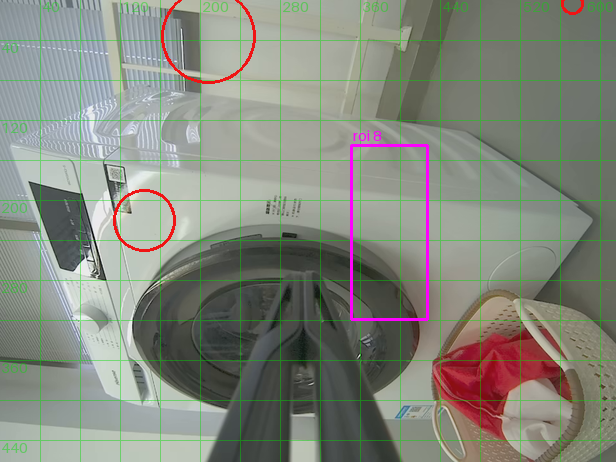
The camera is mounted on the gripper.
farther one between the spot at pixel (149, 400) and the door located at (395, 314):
The spot at pixel (149, 400)
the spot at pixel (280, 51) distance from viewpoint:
1175 mm
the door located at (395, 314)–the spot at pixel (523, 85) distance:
568 mm
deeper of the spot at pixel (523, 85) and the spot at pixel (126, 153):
The spot at pixel (523, 85)
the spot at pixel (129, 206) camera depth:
411 mm
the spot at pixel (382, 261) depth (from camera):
466 mm
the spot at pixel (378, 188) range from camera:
435 mm
